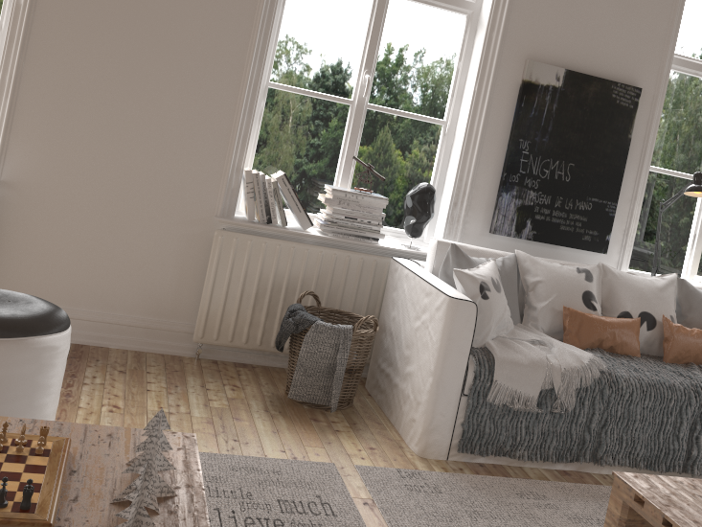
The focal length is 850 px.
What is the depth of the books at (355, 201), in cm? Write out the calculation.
Edges: (324, 197), (387, 202)
Physical size ≈ 31.6 cm
Size in pixels = sqrt((387 - 324)^2 + (202 - 197)^2) = 63 px
Depth = focal length * physical size / size in pixels = 850 * 31.6 / 63 = 426.3 cm
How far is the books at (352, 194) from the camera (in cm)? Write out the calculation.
Edges: (324, 189), (388, 201)
Physical size ≈ 32.1 cm
Size in pixels = sqrt((388 - 324)^2 + (201 - 189)^2) = 65 px
Depth = focal length * physical size / size in pixels = 850 * 32.1 / 65 = 419.8 cm
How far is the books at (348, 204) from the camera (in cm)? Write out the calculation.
Edges: (317, 198), (385, 205)
Physical size ≈ 34.2 cm
Size in pixels = sqrt((385 - 317)^2 + (205 - 198)^2) = 68 px
Depth = focal length * physical size / size in pixels = 850 * 34.2 / 68 = 427.5 cm
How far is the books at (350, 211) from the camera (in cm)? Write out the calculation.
Edges: (324, 209), (385, 215)
Physical size ≈ 30.5 cm
Size in pixels = sqrt((385 - 324)^2 + (215 - 209)^2) = 61 px
Depth = focal length * physical size / size in pixels = 850 * 30.5 / 61 = 425.0 cm
